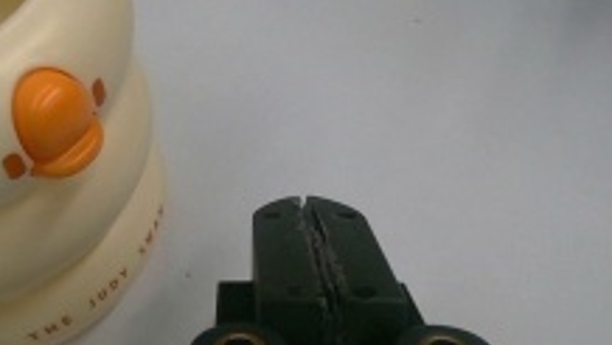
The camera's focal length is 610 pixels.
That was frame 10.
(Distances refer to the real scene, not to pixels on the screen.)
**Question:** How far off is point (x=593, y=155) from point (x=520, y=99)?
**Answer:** 3 cm.

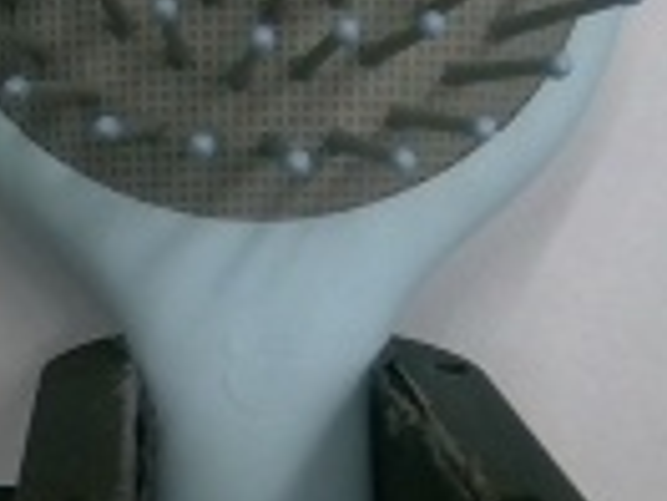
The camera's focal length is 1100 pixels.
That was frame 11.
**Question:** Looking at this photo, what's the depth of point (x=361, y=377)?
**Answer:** 9 cm.

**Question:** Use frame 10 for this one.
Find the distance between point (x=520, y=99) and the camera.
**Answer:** 25 cm.

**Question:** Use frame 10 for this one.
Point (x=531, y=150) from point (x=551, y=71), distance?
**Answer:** 5 cm.

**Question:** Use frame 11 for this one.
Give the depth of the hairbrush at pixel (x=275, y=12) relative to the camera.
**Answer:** 9 cm.

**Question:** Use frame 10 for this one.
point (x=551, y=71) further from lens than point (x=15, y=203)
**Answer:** Yes.

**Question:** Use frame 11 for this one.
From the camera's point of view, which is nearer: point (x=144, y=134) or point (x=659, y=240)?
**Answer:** Point (x=144, y=134).

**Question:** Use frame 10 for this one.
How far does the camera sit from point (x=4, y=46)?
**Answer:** 11 cm.

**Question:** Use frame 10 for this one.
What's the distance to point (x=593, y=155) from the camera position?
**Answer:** 23 cm.

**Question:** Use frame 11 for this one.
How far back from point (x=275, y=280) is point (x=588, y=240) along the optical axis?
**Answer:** 4 cm.

